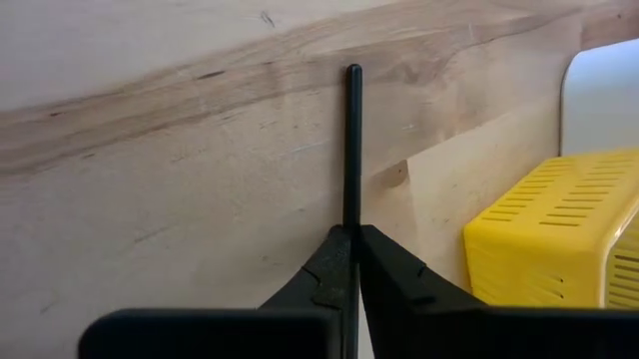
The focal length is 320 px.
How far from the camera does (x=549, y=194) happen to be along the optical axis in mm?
147

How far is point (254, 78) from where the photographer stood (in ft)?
0.283

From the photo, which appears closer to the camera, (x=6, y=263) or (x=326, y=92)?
(x=6, y=263)

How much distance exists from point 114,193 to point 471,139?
0.454 ft

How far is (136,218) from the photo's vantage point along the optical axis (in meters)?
0.075

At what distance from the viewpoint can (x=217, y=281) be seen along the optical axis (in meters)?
0.089

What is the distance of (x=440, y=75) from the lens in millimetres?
128

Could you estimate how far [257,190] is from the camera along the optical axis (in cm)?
9.1

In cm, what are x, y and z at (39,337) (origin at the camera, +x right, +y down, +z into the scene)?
(-6.0, 3.3, 6.8)

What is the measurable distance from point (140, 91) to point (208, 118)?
16mm

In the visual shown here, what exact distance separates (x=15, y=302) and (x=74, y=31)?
0.185ft

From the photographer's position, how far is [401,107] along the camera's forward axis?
0.389 ft

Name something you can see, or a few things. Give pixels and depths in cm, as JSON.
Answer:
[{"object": "thin black brush", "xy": [351, 140], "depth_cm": 10.5}]

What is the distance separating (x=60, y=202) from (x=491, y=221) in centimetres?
15.4

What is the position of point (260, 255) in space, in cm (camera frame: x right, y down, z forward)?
(-1.8, 2.1, 9.5)

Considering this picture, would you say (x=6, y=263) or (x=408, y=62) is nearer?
(x=6, y=263)

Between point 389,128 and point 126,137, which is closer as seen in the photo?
point 126,137

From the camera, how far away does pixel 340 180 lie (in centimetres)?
10.7
